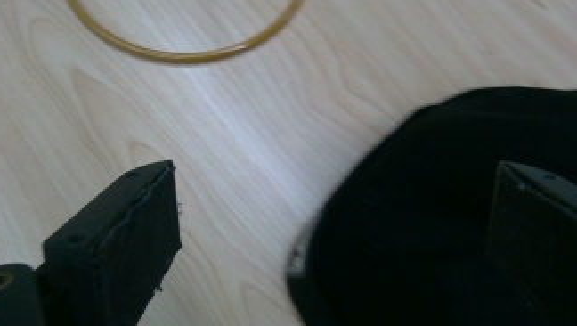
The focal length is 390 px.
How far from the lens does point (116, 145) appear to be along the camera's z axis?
0.213 meters

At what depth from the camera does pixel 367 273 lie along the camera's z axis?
6.49 inches

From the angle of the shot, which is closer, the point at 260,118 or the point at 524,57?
the point at 260,118

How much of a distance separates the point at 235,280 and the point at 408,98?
14.7cm

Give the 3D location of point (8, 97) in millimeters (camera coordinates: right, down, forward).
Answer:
(-154, -36, 214)

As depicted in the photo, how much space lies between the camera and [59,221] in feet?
0.650

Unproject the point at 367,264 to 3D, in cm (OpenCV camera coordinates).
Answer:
(3.4, 4.3, 16.5)

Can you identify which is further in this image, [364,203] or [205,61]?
[205,61]

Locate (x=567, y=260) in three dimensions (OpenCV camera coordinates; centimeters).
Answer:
(5.1, 1.8, 6.9)

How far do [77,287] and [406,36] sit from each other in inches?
9.44

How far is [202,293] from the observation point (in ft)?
0.641

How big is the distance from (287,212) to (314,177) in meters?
0.025

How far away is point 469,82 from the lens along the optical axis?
0.245 meters

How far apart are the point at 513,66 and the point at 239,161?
19.1 cm

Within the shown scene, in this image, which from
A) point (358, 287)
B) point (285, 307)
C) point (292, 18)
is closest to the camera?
point (358, 287)

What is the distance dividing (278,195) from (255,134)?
0.123 ft

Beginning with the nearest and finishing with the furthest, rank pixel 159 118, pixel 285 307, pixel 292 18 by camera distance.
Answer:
pixel 285 307, pixel 159 118, pixel 292 18

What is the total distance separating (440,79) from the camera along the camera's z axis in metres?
0.243

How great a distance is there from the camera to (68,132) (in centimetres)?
21.2

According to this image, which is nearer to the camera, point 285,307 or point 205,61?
point 285,307

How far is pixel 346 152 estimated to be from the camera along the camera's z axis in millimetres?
223

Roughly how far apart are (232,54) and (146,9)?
0.199ft

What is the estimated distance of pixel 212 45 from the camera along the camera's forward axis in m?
0.234
